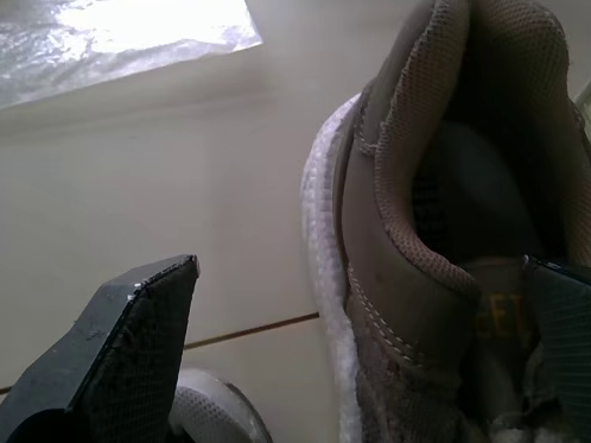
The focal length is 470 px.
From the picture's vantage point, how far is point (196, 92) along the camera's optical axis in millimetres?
207

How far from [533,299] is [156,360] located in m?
0.07

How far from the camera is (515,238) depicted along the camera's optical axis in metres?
0.11

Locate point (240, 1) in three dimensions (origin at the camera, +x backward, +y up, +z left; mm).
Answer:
(-226, 104, 26)

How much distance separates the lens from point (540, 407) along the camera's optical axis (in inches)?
3.57

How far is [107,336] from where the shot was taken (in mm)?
65

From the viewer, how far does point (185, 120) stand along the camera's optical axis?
202 millimetres

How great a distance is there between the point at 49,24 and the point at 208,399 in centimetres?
19.3

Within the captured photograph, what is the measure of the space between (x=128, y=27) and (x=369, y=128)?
16.1 centimetres

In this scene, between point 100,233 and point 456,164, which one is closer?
point 456,164

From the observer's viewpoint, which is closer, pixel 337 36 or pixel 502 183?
pixel 502 183

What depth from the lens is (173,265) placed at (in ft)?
0.29

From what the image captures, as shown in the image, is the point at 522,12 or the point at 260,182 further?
the point at 260,182

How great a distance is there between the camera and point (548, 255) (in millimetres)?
111

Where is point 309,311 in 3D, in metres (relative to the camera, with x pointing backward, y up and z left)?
(-0.166, -0.032, -0.005)

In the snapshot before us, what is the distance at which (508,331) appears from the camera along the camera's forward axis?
0.324ft

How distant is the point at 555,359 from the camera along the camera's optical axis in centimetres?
8.2

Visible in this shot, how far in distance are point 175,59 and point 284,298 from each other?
119 mm

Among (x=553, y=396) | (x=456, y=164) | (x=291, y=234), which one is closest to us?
(x=553, y=396)

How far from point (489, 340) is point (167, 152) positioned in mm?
146

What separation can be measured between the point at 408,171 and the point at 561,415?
0.192ft

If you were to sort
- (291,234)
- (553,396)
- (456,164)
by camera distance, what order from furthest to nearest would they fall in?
(291,234) > (456,164) > (553,396)

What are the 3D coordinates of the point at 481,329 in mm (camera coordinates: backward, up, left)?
(-100, -23, -41)
